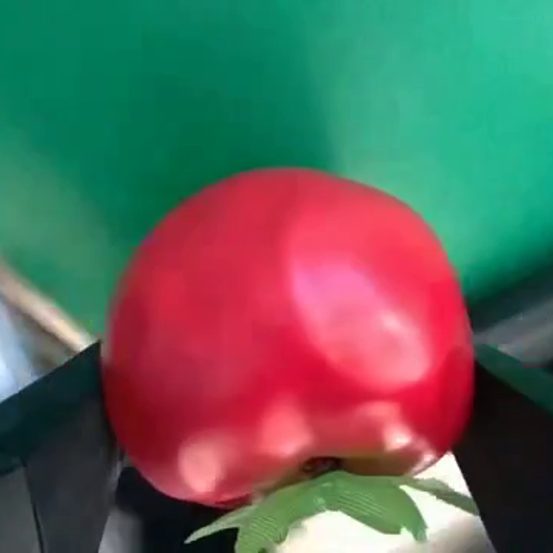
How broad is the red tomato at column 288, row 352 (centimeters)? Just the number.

6.2

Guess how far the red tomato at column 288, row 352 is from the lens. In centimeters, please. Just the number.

7.3

